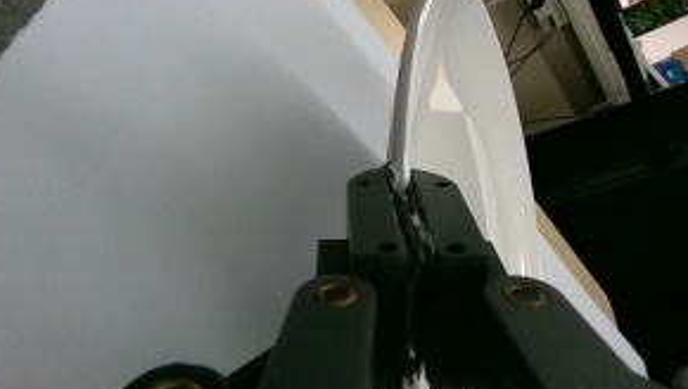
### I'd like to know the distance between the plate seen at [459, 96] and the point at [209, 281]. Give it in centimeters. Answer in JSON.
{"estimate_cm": 14.9}

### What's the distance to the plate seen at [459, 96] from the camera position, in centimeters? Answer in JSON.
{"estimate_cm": 24.6}

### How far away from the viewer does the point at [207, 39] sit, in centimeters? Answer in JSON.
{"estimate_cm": 19.4}

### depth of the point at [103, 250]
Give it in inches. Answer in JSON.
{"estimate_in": 5.3}

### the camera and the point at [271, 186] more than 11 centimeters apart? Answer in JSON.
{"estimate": true}

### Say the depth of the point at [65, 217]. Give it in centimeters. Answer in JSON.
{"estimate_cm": 12.9}

